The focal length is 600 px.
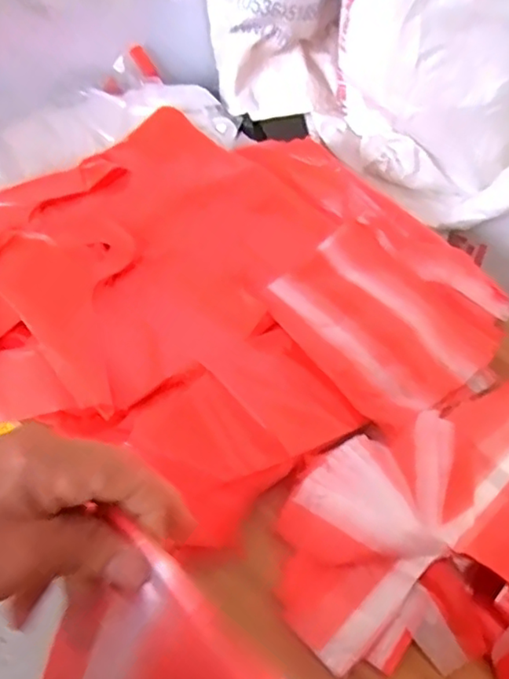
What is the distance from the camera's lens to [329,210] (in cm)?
70.1

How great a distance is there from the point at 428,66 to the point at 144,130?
0.342m

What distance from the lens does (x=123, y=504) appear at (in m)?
0.239

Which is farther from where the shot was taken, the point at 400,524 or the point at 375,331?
the point at 375,331

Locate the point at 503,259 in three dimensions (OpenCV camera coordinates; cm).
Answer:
(32.6, -10.4, 81.7)

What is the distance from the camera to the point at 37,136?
0.711 m

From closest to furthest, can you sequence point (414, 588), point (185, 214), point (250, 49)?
point (414, 588) < point (185, 214) < point (250, 49)

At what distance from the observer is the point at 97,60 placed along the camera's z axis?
0.756m

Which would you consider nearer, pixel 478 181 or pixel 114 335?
pixel 114 335

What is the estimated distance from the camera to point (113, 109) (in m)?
0.767

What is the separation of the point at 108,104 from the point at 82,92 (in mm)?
35

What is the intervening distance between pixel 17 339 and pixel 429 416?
0.382 m

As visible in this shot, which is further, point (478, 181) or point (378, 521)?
point (478, 181)

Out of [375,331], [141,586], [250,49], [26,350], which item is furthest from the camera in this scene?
[250,49]

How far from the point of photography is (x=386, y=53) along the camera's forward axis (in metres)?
0.716

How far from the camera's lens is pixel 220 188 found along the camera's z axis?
706 millimetres

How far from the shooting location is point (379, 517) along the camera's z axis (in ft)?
1.505

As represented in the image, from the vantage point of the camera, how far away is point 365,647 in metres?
0.421

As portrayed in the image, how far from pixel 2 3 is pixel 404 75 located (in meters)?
0.455

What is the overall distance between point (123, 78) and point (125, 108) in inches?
2.01

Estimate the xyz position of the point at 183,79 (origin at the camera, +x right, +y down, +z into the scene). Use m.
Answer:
(-0.102, -0.366, 0.851)

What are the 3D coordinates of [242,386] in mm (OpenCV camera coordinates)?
(-12, 42, 533)

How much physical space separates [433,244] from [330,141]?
0.260m
